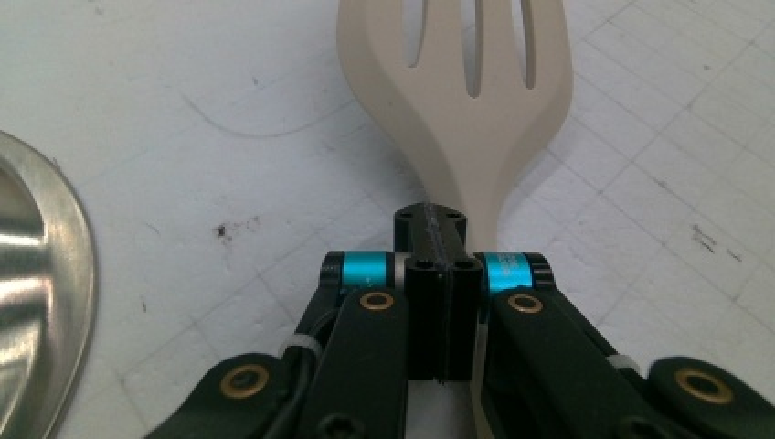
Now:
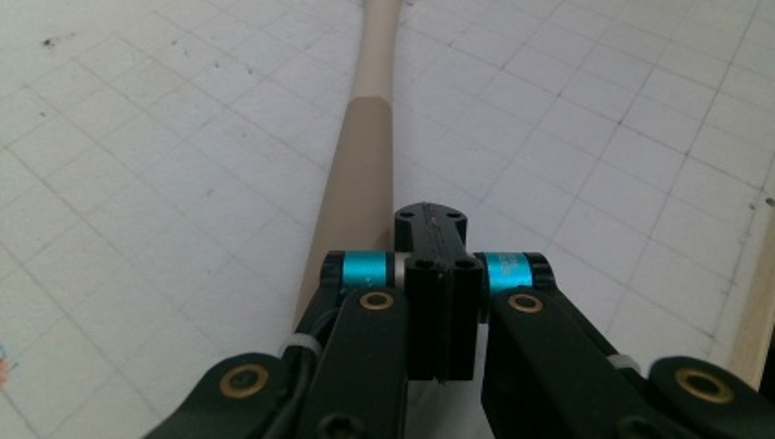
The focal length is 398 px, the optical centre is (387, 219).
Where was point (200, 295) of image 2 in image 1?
out of view
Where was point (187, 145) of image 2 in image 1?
out of view
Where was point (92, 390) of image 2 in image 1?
out of view
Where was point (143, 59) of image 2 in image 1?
hidden
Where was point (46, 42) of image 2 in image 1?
[218, 228]
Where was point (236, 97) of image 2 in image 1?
hidden
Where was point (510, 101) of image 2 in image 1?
out of view
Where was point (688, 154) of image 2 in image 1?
out of view
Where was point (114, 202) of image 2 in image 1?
out of view
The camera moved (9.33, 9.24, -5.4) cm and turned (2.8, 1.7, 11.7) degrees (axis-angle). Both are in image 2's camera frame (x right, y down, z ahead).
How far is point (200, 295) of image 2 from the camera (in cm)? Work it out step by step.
Same point in image 1: out of view, so can't triangulate
Depth: about 11.0 cm
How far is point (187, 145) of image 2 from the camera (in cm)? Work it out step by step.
Same point in image 1: out of view, so can't triangulate
Depth: about 13.7 cm
